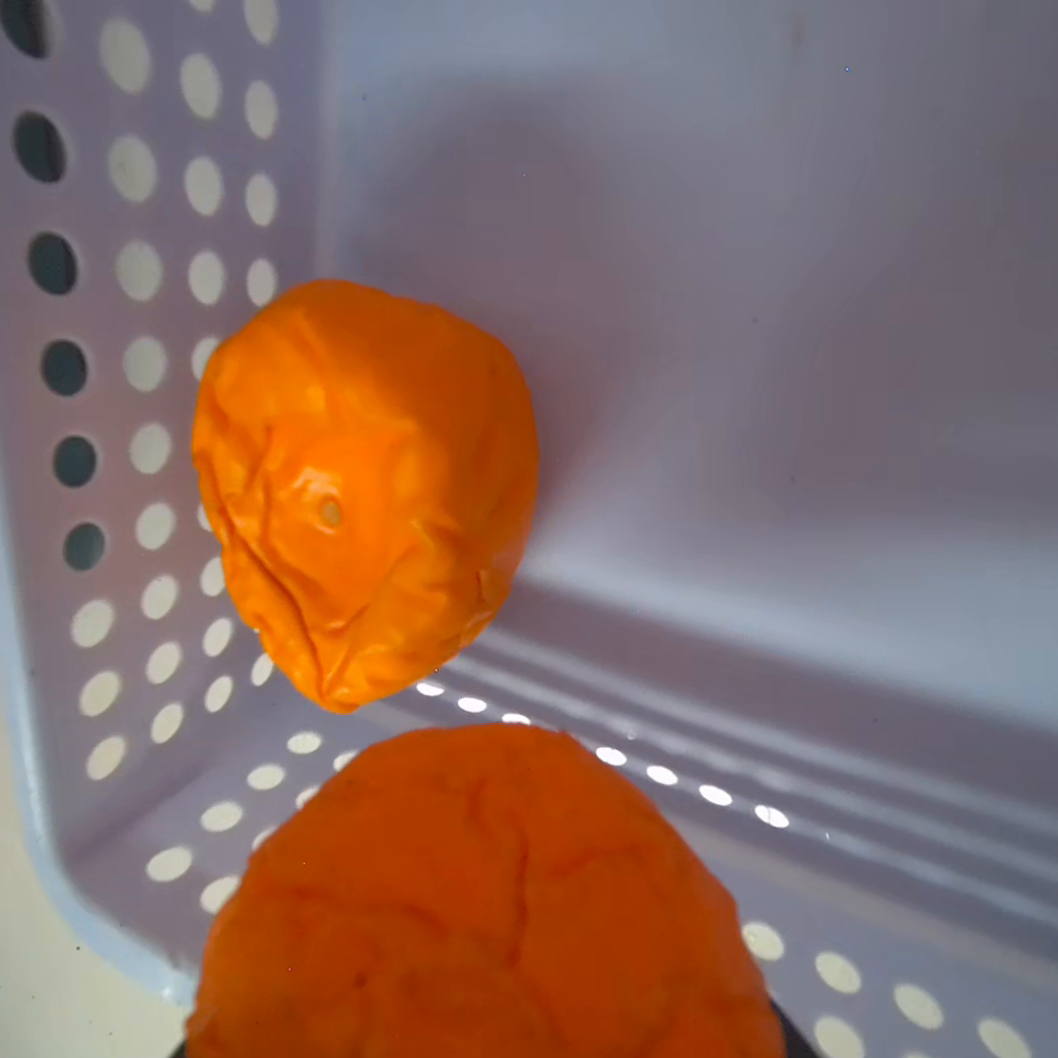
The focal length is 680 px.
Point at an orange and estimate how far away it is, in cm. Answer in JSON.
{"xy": [486, 1030], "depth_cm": 6.3}
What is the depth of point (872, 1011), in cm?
13.4
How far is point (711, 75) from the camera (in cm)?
12.0
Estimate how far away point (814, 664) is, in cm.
14.4
